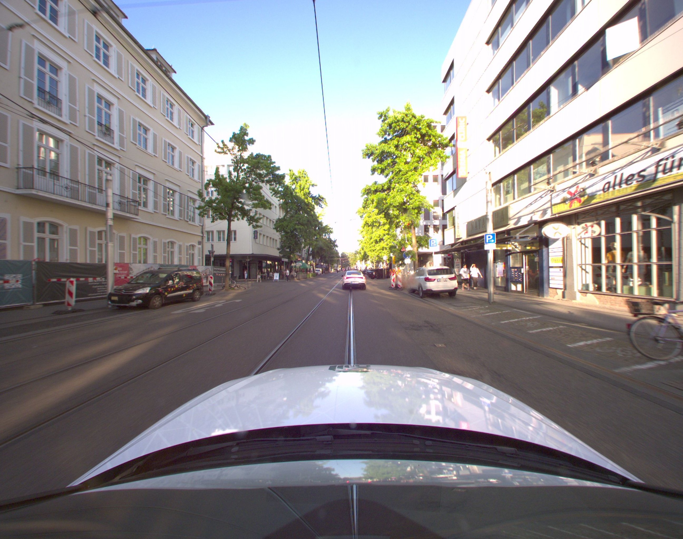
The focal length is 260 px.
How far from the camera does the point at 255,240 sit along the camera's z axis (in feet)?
126

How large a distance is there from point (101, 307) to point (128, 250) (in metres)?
6.15

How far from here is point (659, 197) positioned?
27.6ft

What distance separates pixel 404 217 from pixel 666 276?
14196mm

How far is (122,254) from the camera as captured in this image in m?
15.6

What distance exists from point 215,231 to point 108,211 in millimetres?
23000

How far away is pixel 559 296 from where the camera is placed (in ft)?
38.0

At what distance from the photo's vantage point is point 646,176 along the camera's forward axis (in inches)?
297

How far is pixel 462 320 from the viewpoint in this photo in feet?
25.4

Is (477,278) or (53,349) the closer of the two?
(53,349)

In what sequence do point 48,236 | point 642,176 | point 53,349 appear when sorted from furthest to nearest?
point 48,236
point 642,176
point 53,349

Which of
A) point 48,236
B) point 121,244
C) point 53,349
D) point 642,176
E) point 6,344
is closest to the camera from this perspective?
point 53,349

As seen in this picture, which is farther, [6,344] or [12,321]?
[12,321]

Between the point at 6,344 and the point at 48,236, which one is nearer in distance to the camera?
the point at 6,344

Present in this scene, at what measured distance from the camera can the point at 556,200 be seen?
10.9 metres

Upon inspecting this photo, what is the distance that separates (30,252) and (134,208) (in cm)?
633

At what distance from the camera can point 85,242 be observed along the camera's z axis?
44.6 feet

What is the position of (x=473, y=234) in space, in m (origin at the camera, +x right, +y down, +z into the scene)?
(9.17, -2.38, 18.35)

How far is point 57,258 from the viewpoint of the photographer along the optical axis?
1243 cm

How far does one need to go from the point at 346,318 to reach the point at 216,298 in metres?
10.6

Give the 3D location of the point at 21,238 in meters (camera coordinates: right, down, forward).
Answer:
(-13.81, -1.26, 10.87)

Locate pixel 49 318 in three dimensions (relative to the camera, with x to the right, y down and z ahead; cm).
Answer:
(-1051, 175, 907)

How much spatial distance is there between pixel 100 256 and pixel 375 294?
52.7 feet
